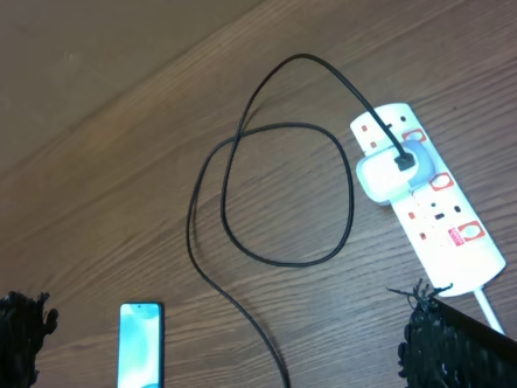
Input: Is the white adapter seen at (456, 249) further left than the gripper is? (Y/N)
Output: N
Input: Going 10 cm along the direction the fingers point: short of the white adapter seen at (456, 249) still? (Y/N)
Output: Y
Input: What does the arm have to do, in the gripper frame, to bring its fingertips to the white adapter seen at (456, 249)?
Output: 21.5 cm to the right; 14.1 cm down; 22.6 cm forward
